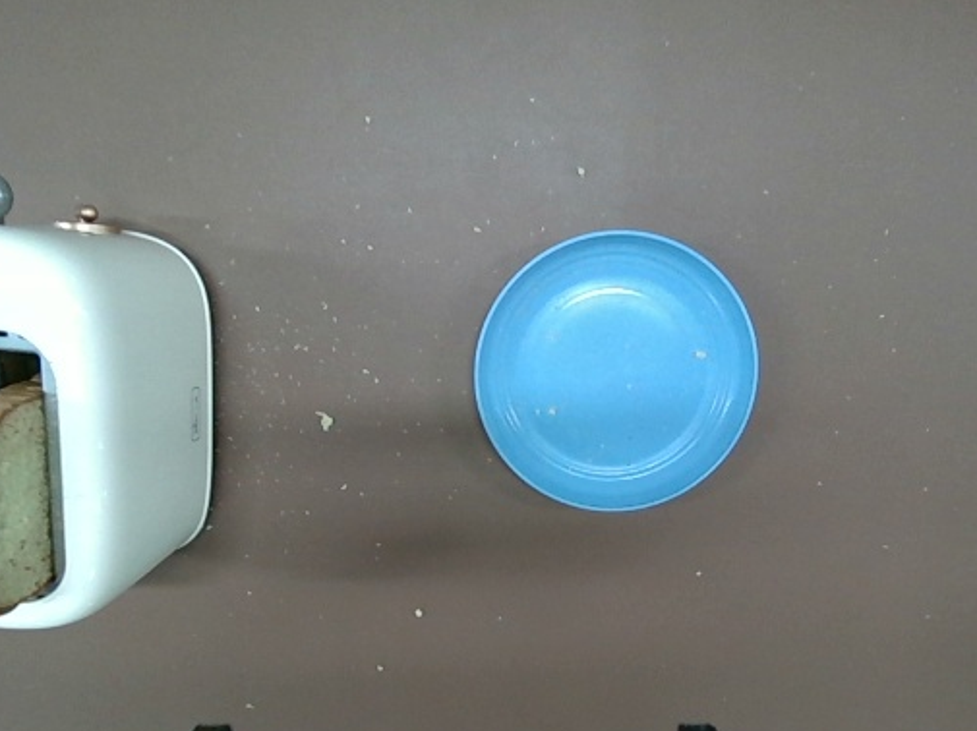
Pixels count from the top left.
For the white toaster, the stationary target, which direction must the blue plate seen at (618, 347) be moved horizontally in the image?
Left.
Is the blue plate seen at (618, 347) thinner than 20 in across?
Yes.
